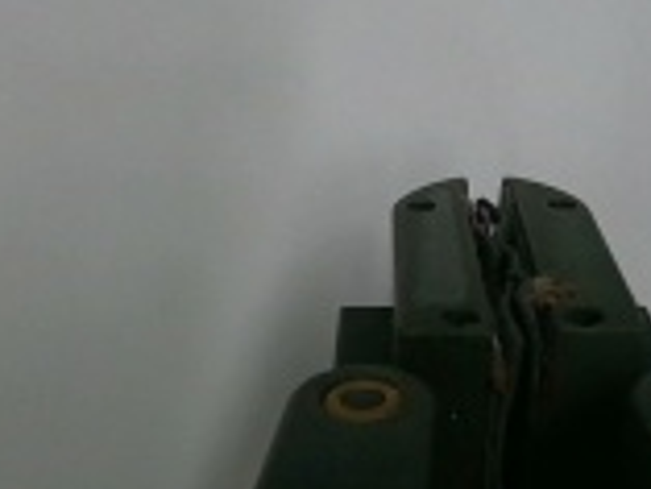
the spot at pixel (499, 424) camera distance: 8.2 centimetres
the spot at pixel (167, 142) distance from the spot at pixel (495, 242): 5.4 centimetres
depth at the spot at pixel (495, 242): 10.3 centimetres
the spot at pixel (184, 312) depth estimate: 12.9 centimetres
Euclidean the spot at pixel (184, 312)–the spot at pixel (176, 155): 2.3 centimetres
